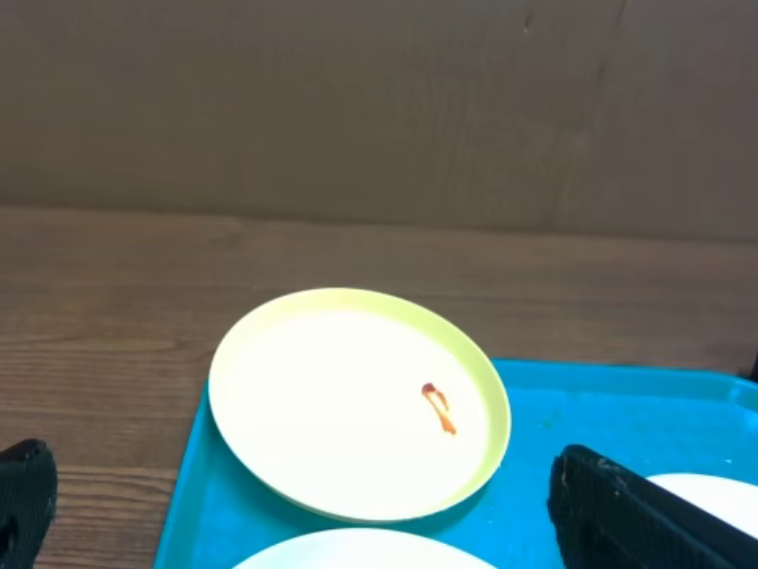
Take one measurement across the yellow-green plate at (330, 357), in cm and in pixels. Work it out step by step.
Physical span ~ 18.1 cm
Edges: (212, 406), (507, 406)
Span in pixels = 507 - 212 = 295 px
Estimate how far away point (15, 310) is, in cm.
41.3
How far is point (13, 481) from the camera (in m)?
0.082
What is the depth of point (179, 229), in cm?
56.1
